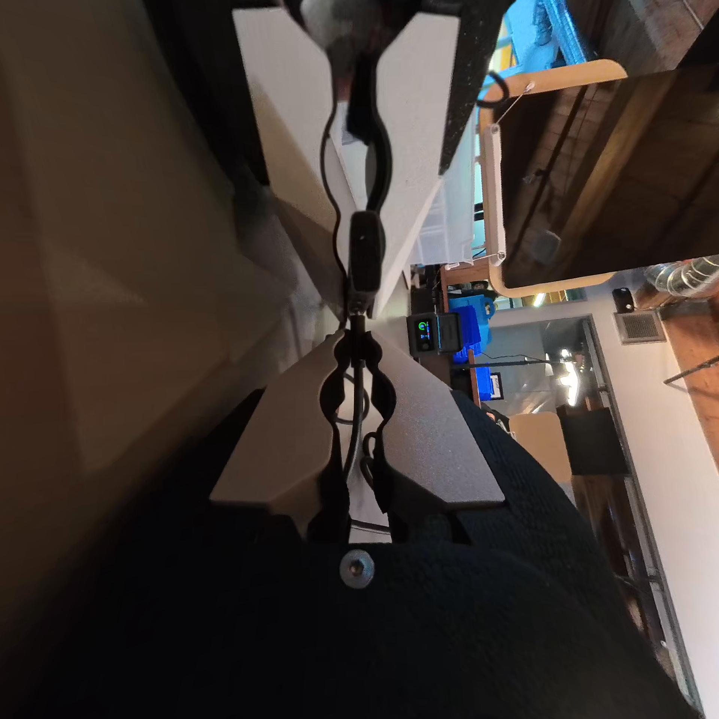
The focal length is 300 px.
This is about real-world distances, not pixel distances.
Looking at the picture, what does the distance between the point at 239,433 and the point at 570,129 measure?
678 millimetres

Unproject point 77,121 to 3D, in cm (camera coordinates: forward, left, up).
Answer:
(6.7, 6.3, 5.3)

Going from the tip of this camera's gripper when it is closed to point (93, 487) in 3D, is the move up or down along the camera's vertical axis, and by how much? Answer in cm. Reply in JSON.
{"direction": "down", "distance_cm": 4.1}

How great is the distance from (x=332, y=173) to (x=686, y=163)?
65.6 cm

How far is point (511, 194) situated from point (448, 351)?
0.282 metres

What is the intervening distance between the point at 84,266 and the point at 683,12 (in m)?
5.810

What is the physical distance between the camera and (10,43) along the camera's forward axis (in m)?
0.058

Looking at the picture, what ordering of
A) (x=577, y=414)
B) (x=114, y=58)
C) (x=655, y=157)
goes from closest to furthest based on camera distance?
(x=114, y=58), (x=655, y=157), (x=577, y=414)

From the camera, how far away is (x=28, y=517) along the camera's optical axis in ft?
0.178

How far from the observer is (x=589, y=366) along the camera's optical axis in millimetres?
3701

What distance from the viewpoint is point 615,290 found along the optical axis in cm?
359.5

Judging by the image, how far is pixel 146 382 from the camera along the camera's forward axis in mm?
77

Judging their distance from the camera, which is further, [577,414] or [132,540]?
[577,414]

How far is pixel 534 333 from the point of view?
3.931 m

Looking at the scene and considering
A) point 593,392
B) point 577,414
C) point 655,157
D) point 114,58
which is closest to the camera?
point 114,58

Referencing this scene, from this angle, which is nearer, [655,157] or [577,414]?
[655,157]

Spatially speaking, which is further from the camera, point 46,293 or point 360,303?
point 360,303

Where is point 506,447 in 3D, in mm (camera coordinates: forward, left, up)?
(76, -37, -22)

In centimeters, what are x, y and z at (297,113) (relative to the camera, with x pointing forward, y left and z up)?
(9.2, 1.9, 7.5)

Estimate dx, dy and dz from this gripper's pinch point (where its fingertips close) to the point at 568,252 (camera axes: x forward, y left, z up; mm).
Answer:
(373, -364, 174)

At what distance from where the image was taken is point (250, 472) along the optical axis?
0.071 metres

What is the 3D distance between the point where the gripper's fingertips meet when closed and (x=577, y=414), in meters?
1.744

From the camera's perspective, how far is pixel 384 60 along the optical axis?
8.9 centimetres

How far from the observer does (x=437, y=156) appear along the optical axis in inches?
4.15

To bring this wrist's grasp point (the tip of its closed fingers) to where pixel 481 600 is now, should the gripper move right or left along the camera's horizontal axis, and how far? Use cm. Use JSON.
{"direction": "right", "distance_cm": 1.9}

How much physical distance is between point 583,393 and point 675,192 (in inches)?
151.74

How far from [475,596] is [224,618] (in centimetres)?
3.8
